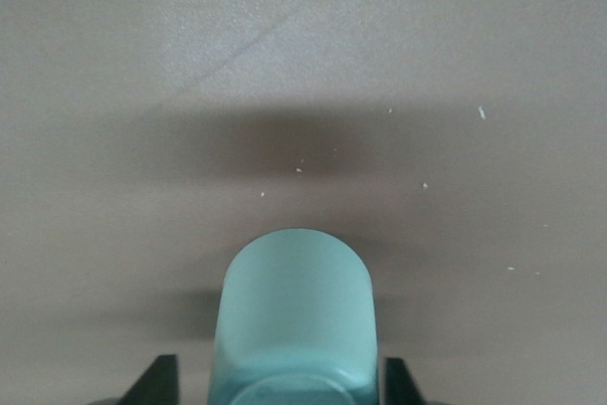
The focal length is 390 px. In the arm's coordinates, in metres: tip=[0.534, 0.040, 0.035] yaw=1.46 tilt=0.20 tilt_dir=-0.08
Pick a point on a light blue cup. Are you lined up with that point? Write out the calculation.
Light blue cup: pixel (292, 403)
Going straight down, the gripper lands at: (284, 370)
Offset right in the picture ≈ 0.005 m
Offset up in the picture ≈ 0.020 m (measured parallel to the ground, though from here the point appears below the landing spot)
Picture right, in the arm's axes = (cos(yaw), sin(yaw)) = (cos(1.46), sin(1.46)) = (0.111, 0.994)
Picture up, in the arm's axes = (-sin(yaw), cos(yaw)) = (-0.994, 0.111)
Move = offset right × picture right + offset up × picture up = 0.005 × (0.111, 0.994) + 0.020 × (-0.994, 0.111) = (-0.019, 0.007) m
New position = tip + move = (0.534, 0.040) + (-0.019, 0.007) = (0.515, 0.047) m
Distance to move = √((-0.019)² + 0.007²) = 0.02025 m
Lined up (within 0.02 m)? 0.02025 ≥ 0.02, so no
